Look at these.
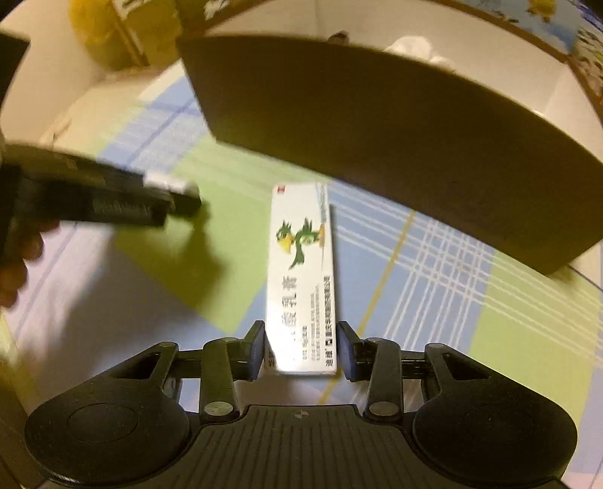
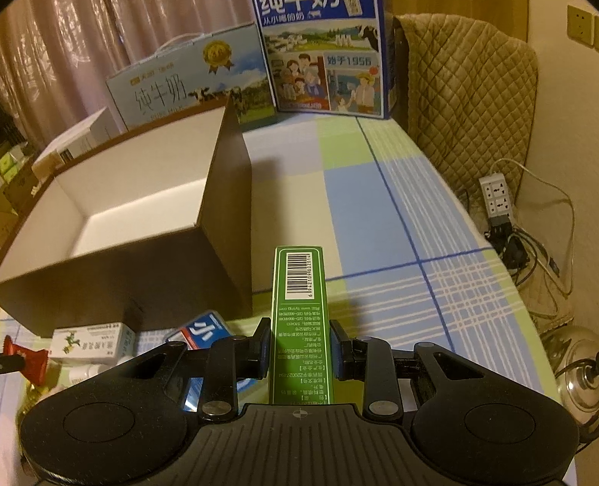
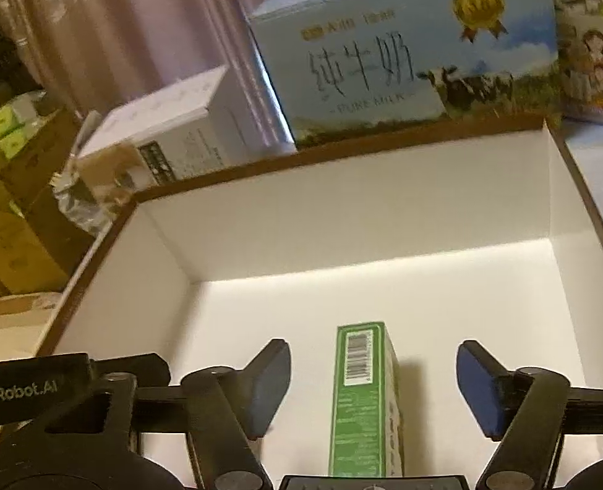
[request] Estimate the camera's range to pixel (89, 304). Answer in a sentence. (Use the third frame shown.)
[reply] Its depth is about 32.5 cm.
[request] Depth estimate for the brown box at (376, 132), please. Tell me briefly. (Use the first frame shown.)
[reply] Estimated at 14.0 cm.
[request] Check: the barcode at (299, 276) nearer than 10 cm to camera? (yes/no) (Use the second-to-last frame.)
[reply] No.
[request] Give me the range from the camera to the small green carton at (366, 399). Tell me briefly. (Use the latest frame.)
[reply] Around 23.8 cm.
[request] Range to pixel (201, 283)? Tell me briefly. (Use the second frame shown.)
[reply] About 20.3 cm from the camera.
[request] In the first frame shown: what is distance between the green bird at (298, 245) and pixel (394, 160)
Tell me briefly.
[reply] About 7.6 cm, straight-line.
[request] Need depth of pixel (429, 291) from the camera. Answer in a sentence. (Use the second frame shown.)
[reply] Its depth is about 23.7 cm.
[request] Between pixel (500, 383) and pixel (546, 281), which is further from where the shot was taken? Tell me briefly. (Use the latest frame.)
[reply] Pixel (546, 281).
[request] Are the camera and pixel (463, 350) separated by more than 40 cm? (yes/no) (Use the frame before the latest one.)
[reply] No.
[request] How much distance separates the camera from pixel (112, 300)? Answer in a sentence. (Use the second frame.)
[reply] I'd say 20.8 cm.
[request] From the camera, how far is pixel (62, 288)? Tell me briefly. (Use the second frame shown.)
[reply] Looks like 18.8 cm.
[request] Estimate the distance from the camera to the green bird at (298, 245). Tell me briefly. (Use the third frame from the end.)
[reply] Maybe 15.3 cm.
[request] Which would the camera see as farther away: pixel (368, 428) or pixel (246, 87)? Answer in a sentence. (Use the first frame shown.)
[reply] Pixel (246, 87) is further away.
